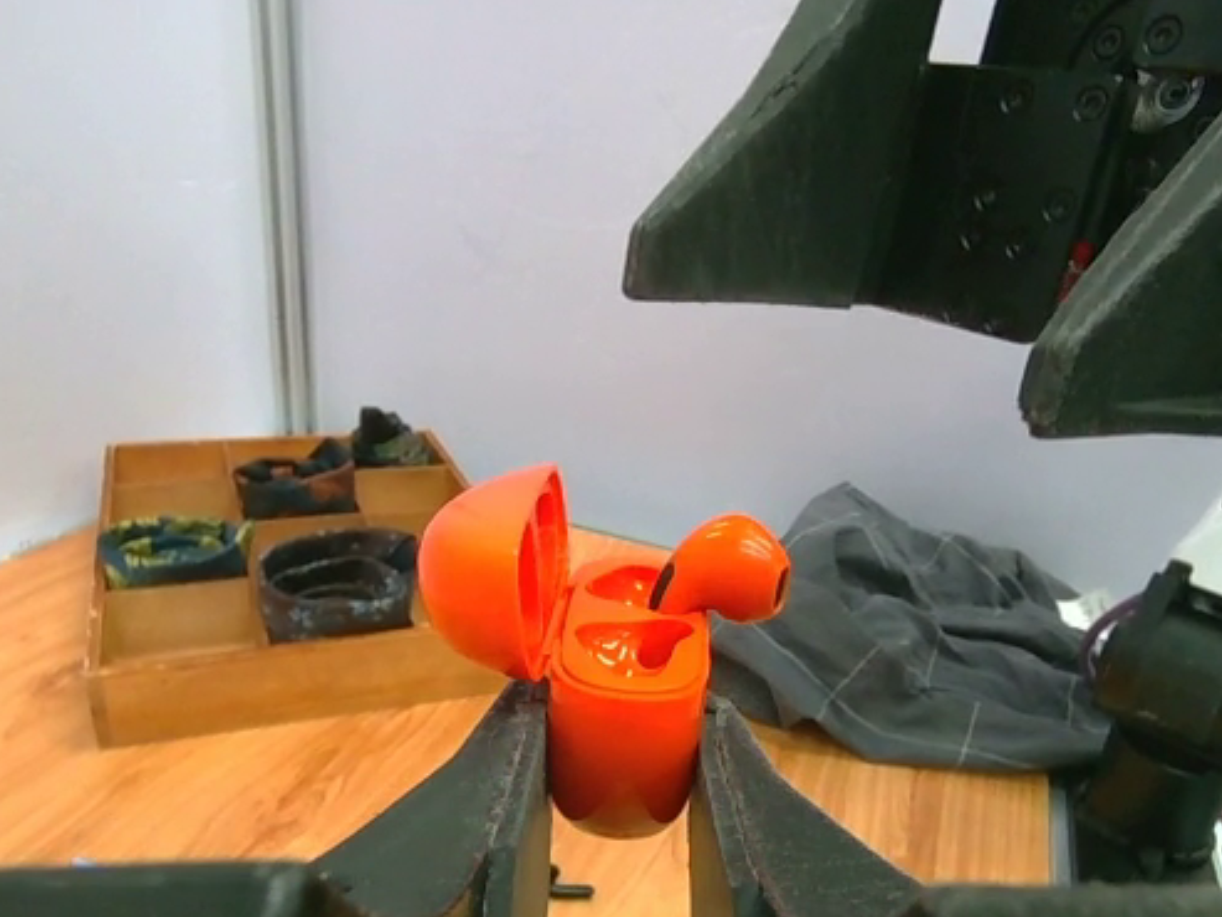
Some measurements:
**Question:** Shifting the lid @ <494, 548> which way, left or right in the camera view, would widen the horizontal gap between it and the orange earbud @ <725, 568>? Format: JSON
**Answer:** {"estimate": "left"}

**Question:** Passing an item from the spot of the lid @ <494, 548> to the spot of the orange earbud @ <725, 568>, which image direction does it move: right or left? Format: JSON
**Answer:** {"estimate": "right"}

